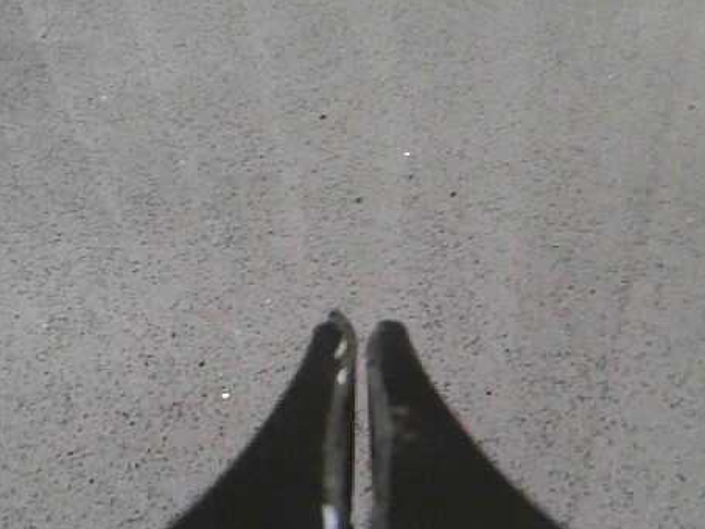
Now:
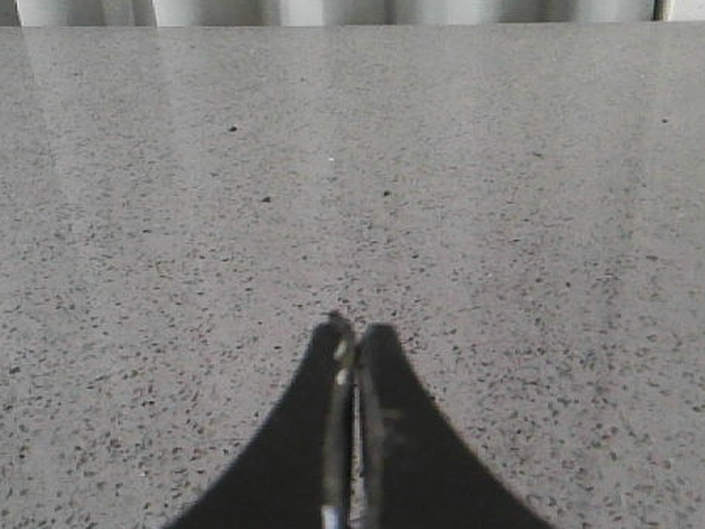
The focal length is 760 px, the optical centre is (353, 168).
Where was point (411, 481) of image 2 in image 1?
on the gripper
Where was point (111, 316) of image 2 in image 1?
[258, 316]
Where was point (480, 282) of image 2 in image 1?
[525, 288]
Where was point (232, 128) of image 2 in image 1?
[322, 115]
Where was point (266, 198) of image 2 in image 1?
[358, 198]
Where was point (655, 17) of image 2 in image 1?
out of view
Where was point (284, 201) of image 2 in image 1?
[372, 202]
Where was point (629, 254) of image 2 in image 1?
[642, 261]
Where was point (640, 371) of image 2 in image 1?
[637, 372]
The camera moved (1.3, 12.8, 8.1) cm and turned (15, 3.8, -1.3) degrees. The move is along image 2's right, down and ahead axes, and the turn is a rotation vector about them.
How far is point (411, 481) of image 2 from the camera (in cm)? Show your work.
In image 1: it moves with the camera, so can't triangulate
Depth: about 7.3 cm
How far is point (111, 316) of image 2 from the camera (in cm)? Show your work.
In image 1: (258, 316)
Lens distortion: small
Without the rotation = (258, 316) rotated by (-15, -3.8, 1.3) degrees = (189, 539)
Parallax in y = 539 - 316 = 223 px
Pixels from centre = 539 - 168 = 371 px
Depth = (focal length * move down - pixels from centre * move ahead) / parallax = (760 * 12.8 - 371 * 8.1) / 223 = (9728 - 3005.1) / 223 = 6722.9 / 223 = 30.1 cm
